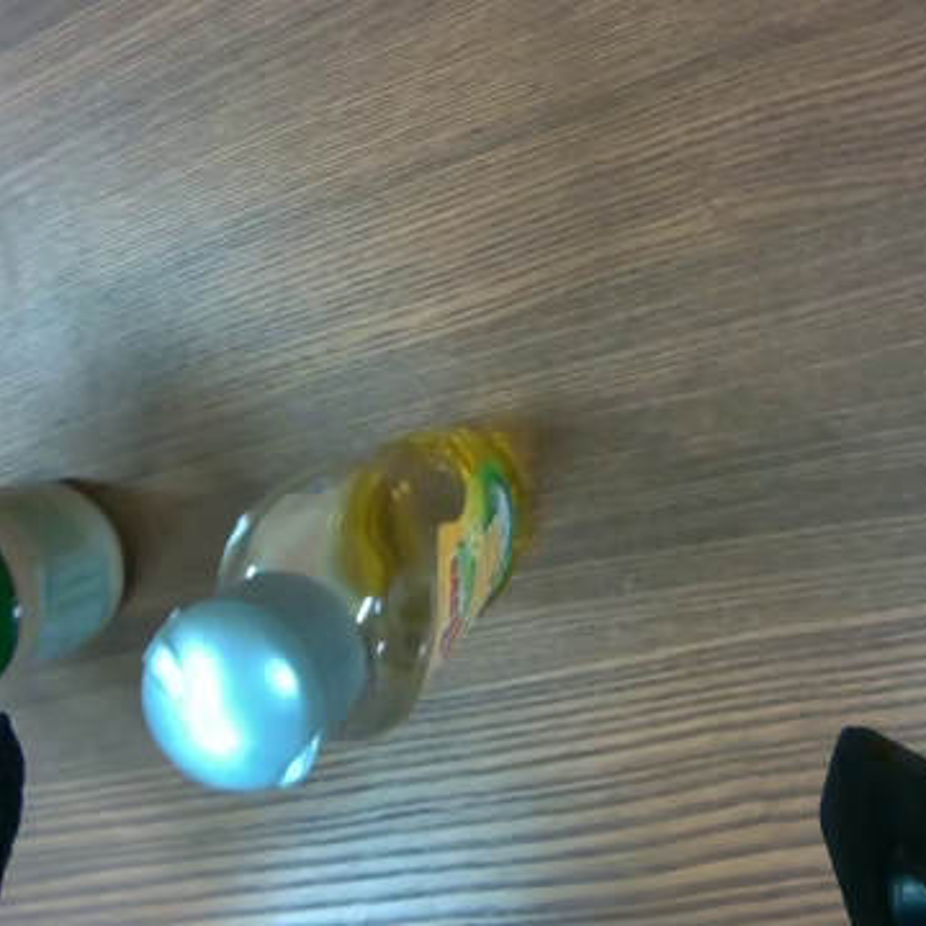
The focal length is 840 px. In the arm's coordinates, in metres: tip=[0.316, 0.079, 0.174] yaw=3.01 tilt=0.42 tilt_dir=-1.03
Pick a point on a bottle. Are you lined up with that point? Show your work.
Bottle: at (369, 556)
Where the gripper would land: (573, 511)
Error right in the picture ≈ -0.027 m
Error up in the picture ≈ 0.009 m (as if seen from straight overhead; perspective puts the point's pixel below the landing spot)
Picture right, in the arm's axes = (cos(yaw), sin(yaw)) = (cos(3.01), sin(3.01)) = (-0.991, 0.131)
Picture up, in the arm's axes = (-sin(yaw), cos(yaw)) = (-0.131, -0.991)
Move = error right · picture right + error up · picture up = -0.027 · (-0.991, 0.131) + 0.009 · (-0.131, -0.991) = (0.026, -0.012) m
Goal = tip + move = (0.316, 0.079) + (0.026, -0.012) = (0.342, 0.067) m
Length of the move = √(0.026² + (-0.012)²) = 0.029 m
Lined up (within 0.02 m)? 0.029 ≥ 0.02, so no
